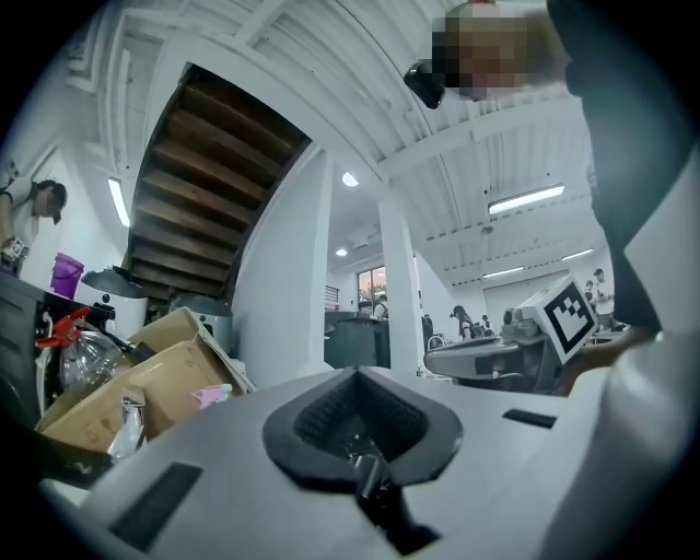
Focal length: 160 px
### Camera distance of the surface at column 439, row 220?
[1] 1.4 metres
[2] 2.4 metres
2

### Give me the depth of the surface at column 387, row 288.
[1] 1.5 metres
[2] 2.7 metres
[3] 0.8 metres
1

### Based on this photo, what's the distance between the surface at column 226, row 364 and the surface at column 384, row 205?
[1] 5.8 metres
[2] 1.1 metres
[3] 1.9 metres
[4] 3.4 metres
3

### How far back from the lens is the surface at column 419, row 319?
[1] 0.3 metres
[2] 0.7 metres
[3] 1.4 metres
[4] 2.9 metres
3

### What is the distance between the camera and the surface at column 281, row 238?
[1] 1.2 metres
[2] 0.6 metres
1

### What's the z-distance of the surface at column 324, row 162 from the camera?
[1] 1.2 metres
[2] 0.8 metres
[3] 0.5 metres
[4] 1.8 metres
1

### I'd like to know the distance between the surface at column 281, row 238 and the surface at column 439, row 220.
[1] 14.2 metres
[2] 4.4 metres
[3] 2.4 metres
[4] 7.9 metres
3

